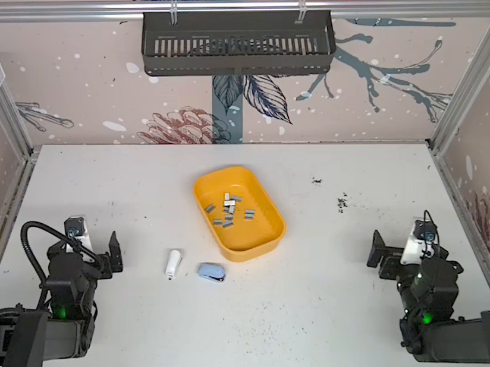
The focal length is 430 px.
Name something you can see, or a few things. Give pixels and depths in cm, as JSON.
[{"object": "yellow plastic tray", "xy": [244, 220], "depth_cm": 107.2}, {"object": "black wire basket shelf", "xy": [190, 46], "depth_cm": 108.0}]
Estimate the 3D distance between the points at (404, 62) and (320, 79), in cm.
20.4
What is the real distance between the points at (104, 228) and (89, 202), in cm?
8.8
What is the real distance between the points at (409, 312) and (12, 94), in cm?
105.6
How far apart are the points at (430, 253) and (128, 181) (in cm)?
73.9
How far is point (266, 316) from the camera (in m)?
0.914
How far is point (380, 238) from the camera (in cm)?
86.7
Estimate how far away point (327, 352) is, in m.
0.871
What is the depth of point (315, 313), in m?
0.925
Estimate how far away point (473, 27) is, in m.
0.992
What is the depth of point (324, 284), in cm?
96.1
